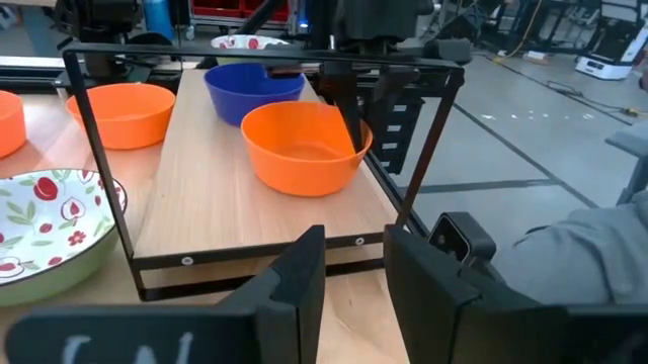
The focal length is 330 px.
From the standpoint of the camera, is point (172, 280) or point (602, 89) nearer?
point (172, 280)

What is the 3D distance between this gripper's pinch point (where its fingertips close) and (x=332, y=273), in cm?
18.4

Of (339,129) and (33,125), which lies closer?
(339,129)

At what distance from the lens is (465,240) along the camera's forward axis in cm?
26.0

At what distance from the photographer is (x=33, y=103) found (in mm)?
470

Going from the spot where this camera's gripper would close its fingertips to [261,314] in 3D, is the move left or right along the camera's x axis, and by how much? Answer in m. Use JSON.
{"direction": "left", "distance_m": 0.017}

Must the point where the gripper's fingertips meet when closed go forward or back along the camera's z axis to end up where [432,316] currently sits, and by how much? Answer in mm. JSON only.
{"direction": "back", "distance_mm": 40}

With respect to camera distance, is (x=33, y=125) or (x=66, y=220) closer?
(x=66, y=220)

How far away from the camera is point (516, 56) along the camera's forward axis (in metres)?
4.026

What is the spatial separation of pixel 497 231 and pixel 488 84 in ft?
7.738

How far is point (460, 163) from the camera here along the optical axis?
2095mm

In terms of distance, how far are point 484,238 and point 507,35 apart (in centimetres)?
463.0

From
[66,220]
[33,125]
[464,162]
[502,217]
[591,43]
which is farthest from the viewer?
[591,43]

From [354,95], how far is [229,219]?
0.480ft

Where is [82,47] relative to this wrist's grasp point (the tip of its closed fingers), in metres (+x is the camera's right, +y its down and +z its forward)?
(-0.115, -0.078, 0.029)

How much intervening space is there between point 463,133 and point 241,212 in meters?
2.487

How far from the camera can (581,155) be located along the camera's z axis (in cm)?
231.2

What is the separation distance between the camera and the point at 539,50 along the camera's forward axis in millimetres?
3802

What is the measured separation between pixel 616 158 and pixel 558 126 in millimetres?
483

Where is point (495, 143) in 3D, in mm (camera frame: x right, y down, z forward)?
(1237, -312, 2391)

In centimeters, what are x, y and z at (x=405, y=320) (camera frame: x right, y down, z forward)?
(2.1, 3.5, 8.5)

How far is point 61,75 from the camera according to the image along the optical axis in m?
0.499

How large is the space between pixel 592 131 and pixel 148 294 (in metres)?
3.400

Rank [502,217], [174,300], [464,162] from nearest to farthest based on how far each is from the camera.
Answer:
1. [174,300]
2. [502,217]
3. [464,162]

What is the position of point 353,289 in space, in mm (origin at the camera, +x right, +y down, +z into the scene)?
(23, 87, 273)

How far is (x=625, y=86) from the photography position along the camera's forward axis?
3.355m

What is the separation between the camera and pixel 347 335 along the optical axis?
0.240m
